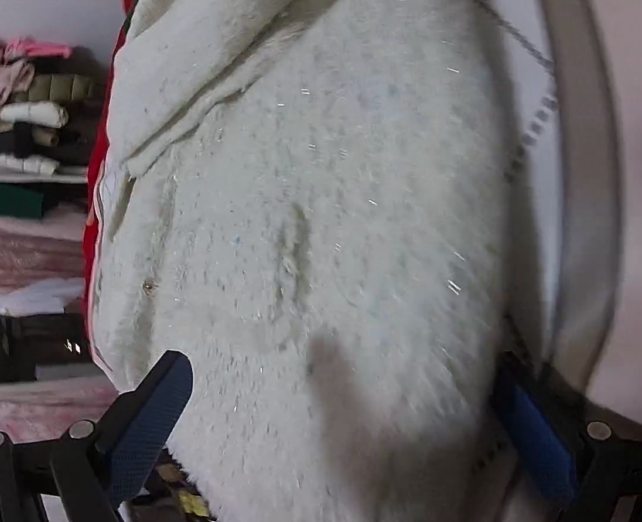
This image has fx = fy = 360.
the spot at pixel 382,182 to the fuzzy white garment at 309,215 straight line (inches) ... 1.5
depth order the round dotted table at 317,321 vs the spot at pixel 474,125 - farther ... Not in the image
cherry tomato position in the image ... No cherry tomato in this image
the spot at pixel 592,327 distance from lens (inches) ... 3.0
